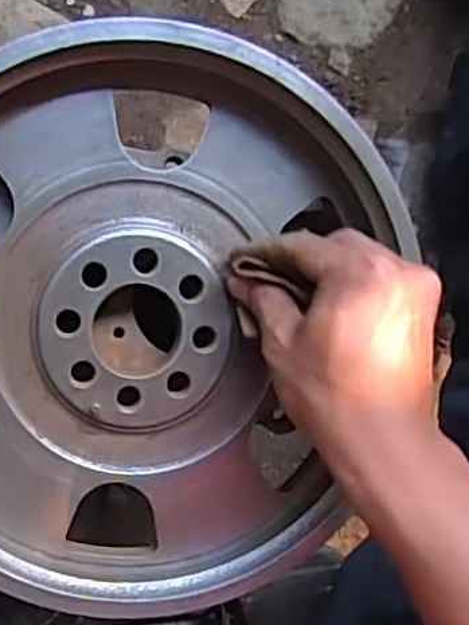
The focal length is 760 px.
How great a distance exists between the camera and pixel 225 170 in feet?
1.42

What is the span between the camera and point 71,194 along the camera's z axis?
1.363 feet

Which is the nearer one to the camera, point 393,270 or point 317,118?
point 393,270

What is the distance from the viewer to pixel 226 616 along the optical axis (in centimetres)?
58.5

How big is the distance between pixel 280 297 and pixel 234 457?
105 millimetres

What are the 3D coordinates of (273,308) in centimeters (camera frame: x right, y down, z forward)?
(1.9, -0.1, 39.9)

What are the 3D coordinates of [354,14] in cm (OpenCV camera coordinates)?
(10.6, -26.9, 73.8)

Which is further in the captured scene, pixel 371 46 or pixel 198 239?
pixel 371 46

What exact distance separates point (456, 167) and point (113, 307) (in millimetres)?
347

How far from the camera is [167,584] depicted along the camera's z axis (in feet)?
1.37

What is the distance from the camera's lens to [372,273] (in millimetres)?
356

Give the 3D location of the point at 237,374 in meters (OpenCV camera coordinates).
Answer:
(0.001, 0.036, 0.441)

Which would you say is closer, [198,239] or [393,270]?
[393,270]

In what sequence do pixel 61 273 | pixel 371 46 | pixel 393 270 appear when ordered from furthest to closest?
1. pixel 371 46
2. pixel 61 273
3. pixel 393 270

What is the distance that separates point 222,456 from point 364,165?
179mm

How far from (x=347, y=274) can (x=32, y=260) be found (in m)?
0.17

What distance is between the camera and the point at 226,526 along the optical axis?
43.7 cm

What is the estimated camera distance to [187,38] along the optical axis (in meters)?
0.40

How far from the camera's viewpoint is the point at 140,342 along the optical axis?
44.7 cm

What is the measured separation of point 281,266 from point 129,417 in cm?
11.8

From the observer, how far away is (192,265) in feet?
1.41

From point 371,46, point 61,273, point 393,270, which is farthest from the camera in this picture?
point 371,46

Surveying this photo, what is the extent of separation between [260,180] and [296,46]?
346 millimetres
